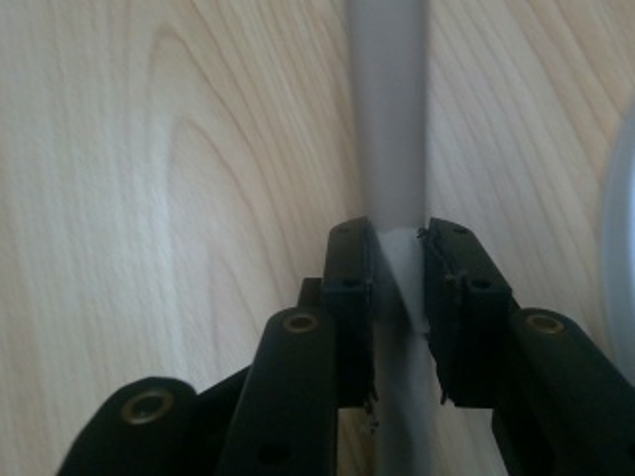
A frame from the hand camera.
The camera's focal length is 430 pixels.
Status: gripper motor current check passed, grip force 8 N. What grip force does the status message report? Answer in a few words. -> 8 N
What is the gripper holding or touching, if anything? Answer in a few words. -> A long, smooth grey bar or handle
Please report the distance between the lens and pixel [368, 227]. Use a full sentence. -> From the lens, pixel [368, 227] is about 9.5cm away.
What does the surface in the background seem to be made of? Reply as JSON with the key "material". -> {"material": "wood or wood-effect laminate"}
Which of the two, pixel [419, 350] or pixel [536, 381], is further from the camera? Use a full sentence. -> Between pixel [419, 350] and pixel [536, 381], the more distant from the lens is pixel [419, 350].
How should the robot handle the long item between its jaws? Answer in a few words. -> Grip it firmly and keep it steady
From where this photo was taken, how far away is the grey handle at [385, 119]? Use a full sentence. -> The grey handle at [385, 119] is at a depth of 9.7cm.
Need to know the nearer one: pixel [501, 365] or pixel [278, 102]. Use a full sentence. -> For pixel [501, 365] versus pixel [278, 102], closer to the camera is pixel [501, 365].
